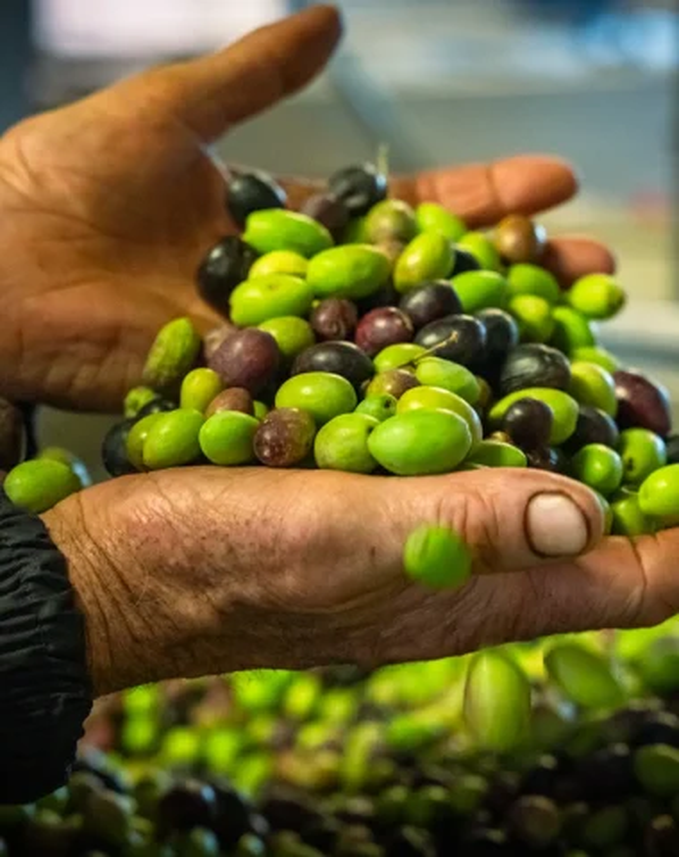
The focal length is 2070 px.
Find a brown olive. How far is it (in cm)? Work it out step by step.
Position in the image: (520, 240)
Opposite edges: (497, 227), (542, 252)
Span in pixels = sqrt((542 - 497)**2 + (252 - 227)**2) = 51 px
Physical span ~ 1.6 cm
Distance = focal length * physical span / span in pixels = 2070 * 1.6 / 51 = 64.9 cm
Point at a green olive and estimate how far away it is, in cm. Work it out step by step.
Position in the image: (420, 443)
Opposite edges: (368, 449), (470, 438)
Span in pixels = sqrt((470 - 368)**2 + (449 - 438)**2) = 103 px
Physical span ~ 2.5 cm
Distance = focal length * physical span / span in pixels = 2070 * 2.5 / 103 = 50.2 cm
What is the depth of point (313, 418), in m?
0.53
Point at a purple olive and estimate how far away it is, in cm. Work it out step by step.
Position in the image: (247, 359)
Opposite edges: (209, 366), (279, 352)
Span in pixels = sqrt((279 - 209)**2 + (366 - 352)**2) = 71 px
Physical span ~ 1.9 cm
Distance = focal length * physical span / span in pixels = 2070 * 1.9 / 71 = 55.4 cm
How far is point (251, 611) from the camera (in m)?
0.52
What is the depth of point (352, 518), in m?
0.49
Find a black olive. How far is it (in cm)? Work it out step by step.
Position in the image: (336, 361)
Opposite edges: (297, 357), (374, 366)
Span in pixels = sqrt((374 - 297)**2 + (366 - 357)**2) = 78 px
Physical span ~ 2.1 cm
Distance = focal length * physical span / span in pixels = 2070 * 2.1 / 78 = 55.7 cm
